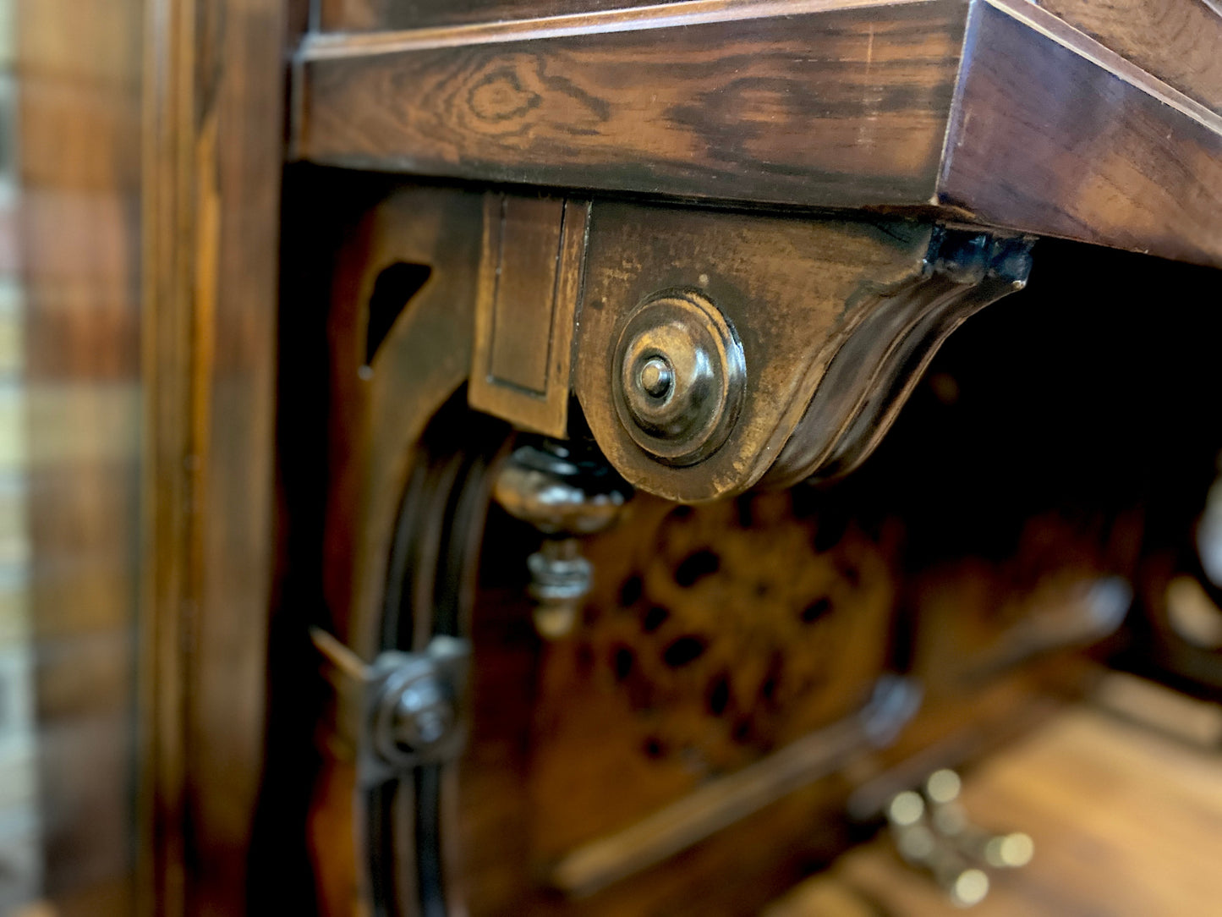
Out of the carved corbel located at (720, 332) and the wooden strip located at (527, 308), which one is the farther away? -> The wooden strip.
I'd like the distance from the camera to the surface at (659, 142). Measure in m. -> 0.296 m.
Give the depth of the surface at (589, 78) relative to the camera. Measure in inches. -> 12.3 in.
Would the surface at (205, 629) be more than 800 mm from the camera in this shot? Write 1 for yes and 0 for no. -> 0
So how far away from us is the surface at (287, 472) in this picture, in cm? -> 47.9 cm.
